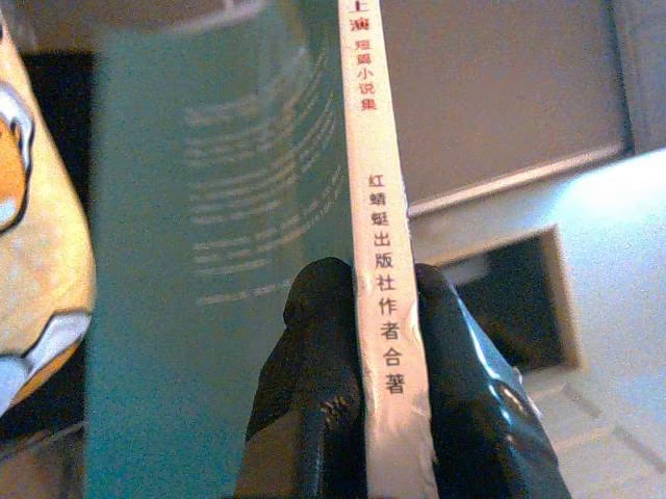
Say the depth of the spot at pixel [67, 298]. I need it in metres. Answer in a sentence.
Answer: The camera is separated from the spot at pixel [67, 298] by 0.424 metres.
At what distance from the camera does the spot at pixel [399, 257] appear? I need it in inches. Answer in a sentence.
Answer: The estimated depth of the spot at pixel [399, 257] from the camera is 2.7 inches.
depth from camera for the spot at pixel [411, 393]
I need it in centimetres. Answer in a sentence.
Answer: Seen from the camera, the spot at pixel [411, 393] lies at a depth of 6.1 centimetres.
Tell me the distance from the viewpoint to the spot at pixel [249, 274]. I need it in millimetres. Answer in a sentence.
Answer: The spot at pixel [249, 274] is at a depth of 145 millimetres.
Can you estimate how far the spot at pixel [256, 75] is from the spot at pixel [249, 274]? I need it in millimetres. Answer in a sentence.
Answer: The estimated distance from the spot at pixel [256, 75] to the spot at pixel [249, 274] is 81 millimetres.
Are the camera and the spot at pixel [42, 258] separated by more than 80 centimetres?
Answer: Nope
